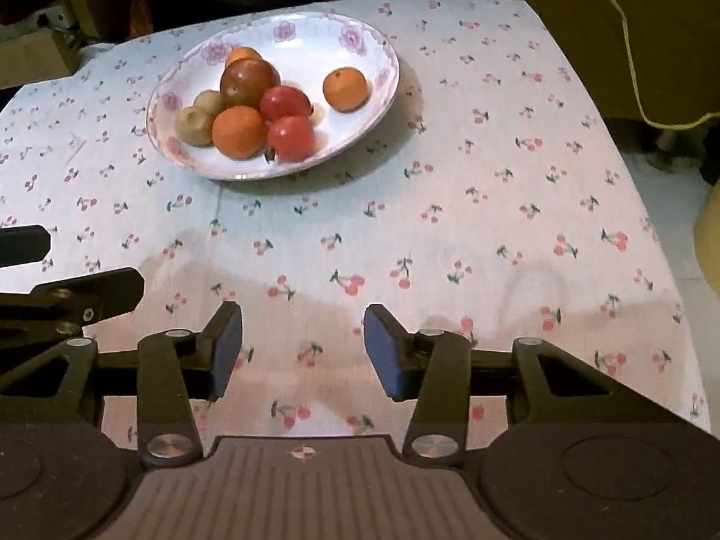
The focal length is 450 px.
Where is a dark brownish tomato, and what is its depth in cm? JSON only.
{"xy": [249, 83], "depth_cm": 29.7}
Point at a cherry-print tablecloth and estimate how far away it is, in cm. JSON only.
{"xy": [516, 214], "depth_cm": 24.3}
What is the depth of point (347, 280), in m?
0.240
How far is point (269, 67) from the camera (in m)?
0.305
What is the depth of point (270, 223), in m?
0.273
